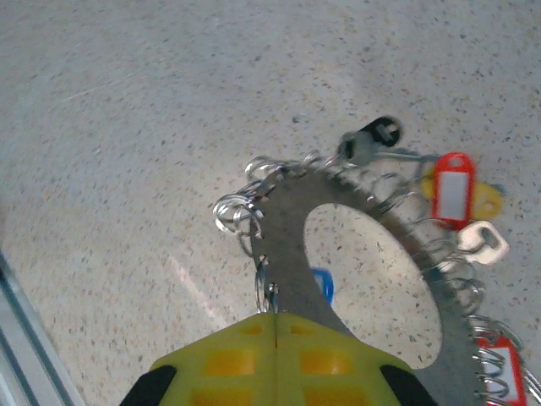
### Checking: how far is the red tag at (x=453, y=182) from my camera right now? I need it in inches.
8.1 in

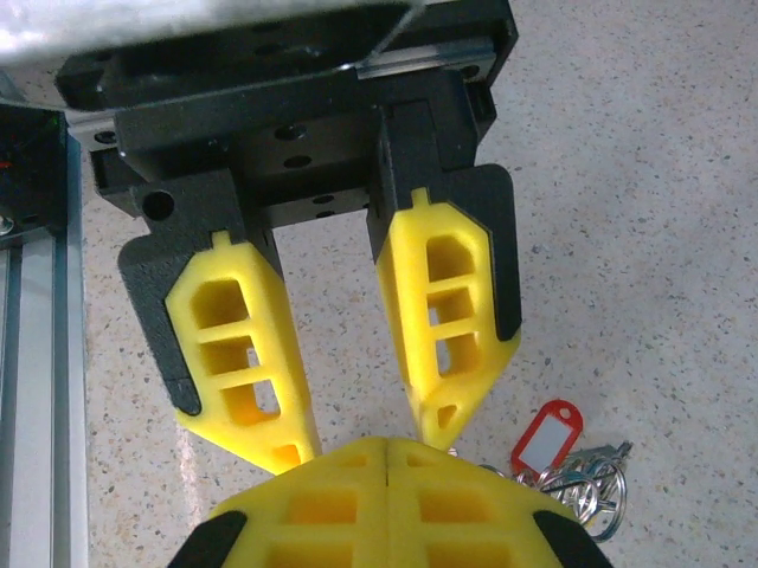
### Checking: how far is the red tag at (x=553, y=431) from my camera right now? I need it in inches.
9.5 in

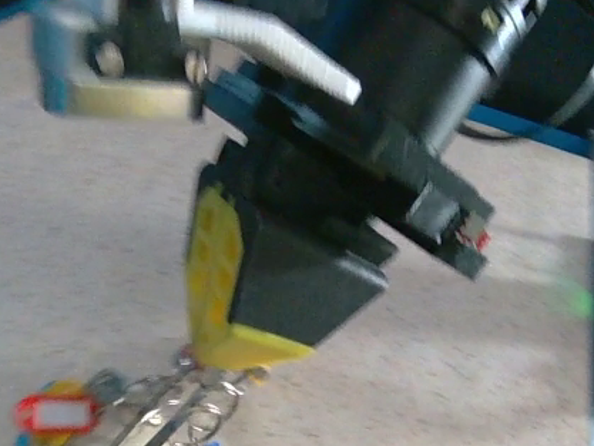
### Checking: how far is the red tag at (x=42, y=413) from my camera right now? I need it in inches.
12.7 in

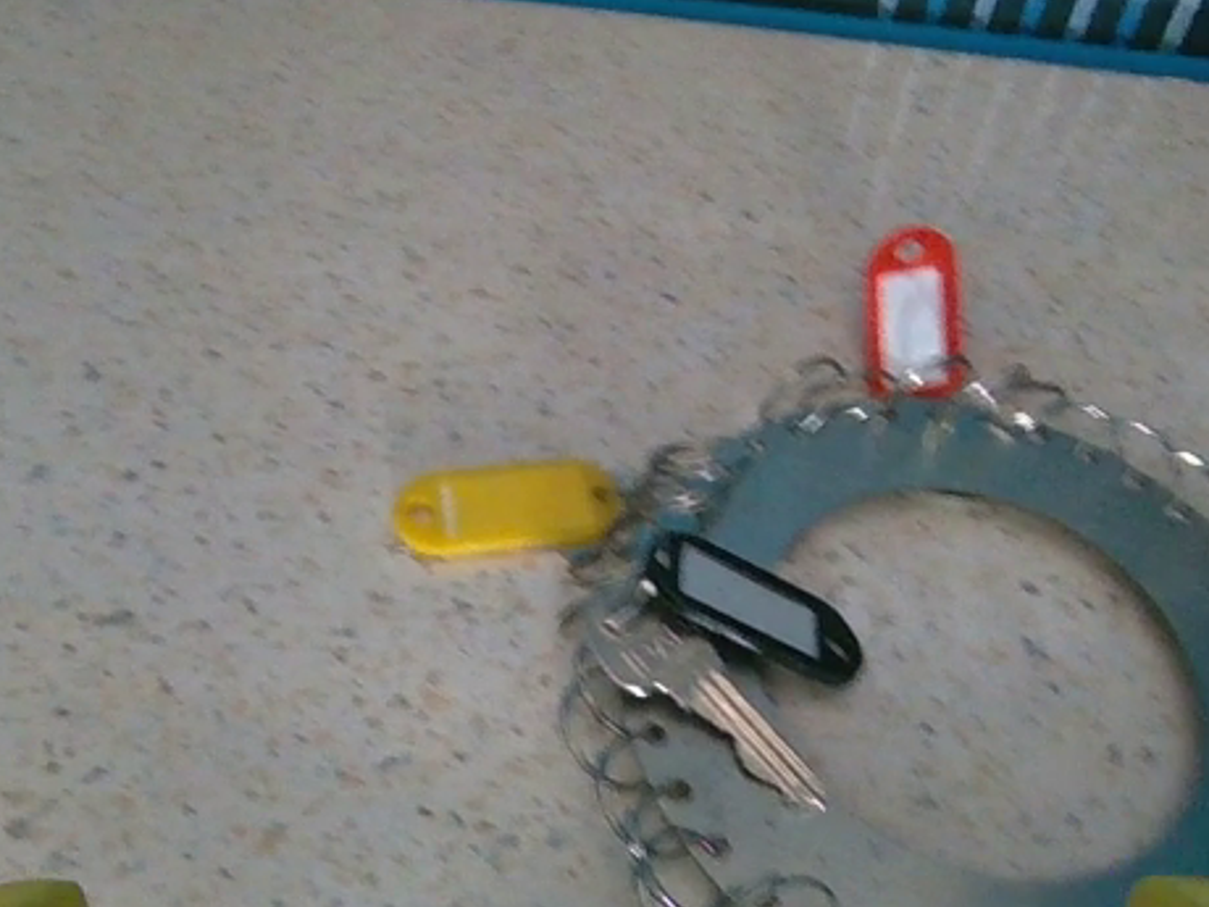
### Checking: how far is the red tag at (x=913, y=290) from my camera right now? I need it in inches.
9.9 in

